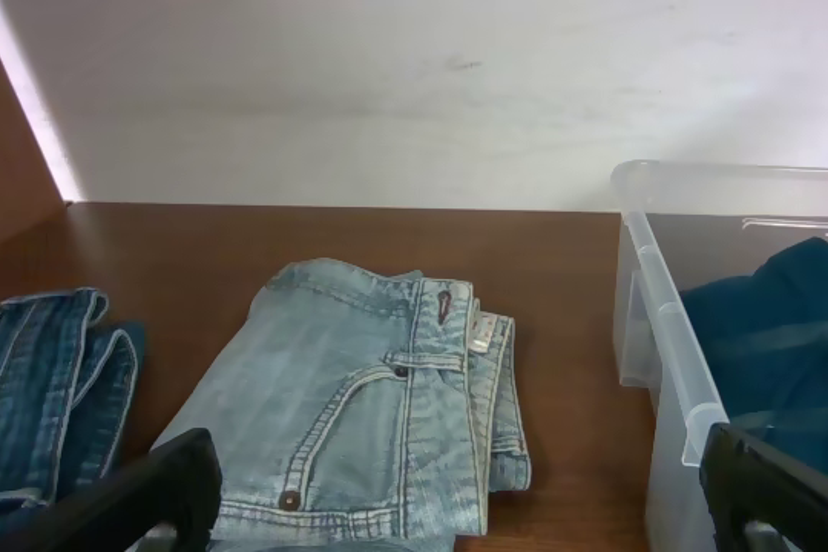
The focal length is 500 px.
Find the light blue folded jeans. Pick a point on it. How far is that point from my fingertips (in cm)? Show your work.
Where the fingertips would meet: at (459, 453), depth: about 9.5 cm
Light blue folded jeans: at (362, 407), depth: about 29.4 cm
Ahead = object depth - fingertip depth = 29.4 - 9.5 = 19.9 cm
Right of the fingertips: about -5.9 cm
Down from the fingertips: about 4.3 cm
Distance = sqrt(ahead^2 + right^2 + down^2) = sqrt(19.9^2 + (-5.9)^2 + 4.3^2) = 21.2 cm
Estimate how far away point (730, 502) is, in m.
0.085
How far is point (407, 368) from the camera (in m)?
0.320
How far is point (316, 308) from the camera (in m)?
0.355
